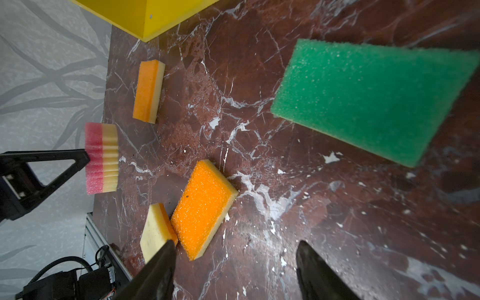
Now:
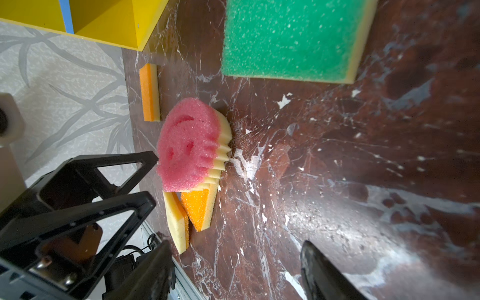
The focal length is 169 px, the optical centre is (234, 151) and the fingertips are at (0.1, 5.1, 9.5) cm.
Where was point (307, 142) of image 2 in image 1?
[350, 203]
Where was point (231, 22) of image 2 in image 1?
[295, 70]
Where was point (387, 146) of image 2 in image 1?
[434, 229]
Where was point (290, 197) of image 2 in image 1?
[321, 248]
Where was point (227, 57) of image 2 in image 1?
[282, 99]
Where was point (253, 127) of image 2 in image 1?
[289, 170]
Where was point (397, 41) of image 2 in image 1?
[456, 148]
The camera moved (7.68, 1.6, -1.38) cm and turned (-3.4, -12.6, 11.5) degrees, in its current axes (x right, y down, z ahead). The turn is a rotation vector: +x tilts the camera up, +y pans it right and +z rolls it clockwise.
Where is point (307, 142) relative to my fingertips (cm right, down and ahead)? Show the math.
Match in image 1: (350, 203)
Lens distortion: small
With the camera's turn undone = (350, 203) rotated by (3.4, 12.6, -11.5) degrees = (423, 169)
Disparity in x = 423 - 307 = 116 px
Pixels from centre = 423 - 234 = 189 px
Depth = (focal length × move right - pixels from centre × move ahead) / disparity = (169 × 7.68 - 189 × (-1.38)) / 116 = (1297.92 - (-260.82)) / 116 = 1558.74 / 116 = 13.4 cm
Right of the camera = (x - centre x) × depth / focal length = (307 - 234) × 13.4 / 169 = 5.8 cm
Down from the camera = (y - centre y) × depth / focal length = (142 - 151) × 13.4 / 169 = -0.7 cm
From the fingertips = (right, down, depth) - fingertips = (5.8, -0.7, 13.4) - (0.1, 5.1, 9.5) = (5.7, -5.8, 3.9) cm
Would closing now pinch that exact spot? no
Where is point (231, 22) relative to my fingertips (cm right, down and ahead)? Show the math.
Match in image 1: (295, 70)
Lens distortion: small
With the camera's turn undone = (295, 70) rotated by (3.4, 12.6, -11.5) degrees = (322, 32)
Disparity in x = 322 - 231 = 91 px
Pixels from centre = 322 - 234 = 88 px
Depth = (focal length × move right - pixels from centre × move ahead) / disparity = (169 × 7.68 - 88 × (-1.38)) / 91 = (1297.92 - (-121.44)) / 91 = 1419.36 / 91 = 15.6 cm
Right of the camera ≈ -0.2 cm
Down from the camera ≈ -11.1 cm
From the fingertips = (right, down, depth) - fingertips = (-0.2, -11.1, 15.6) - (0.1, 5.1, 9.5) = (-0.3, -16.2, 6.1) cm
Would closing now pinch that exact spot? no
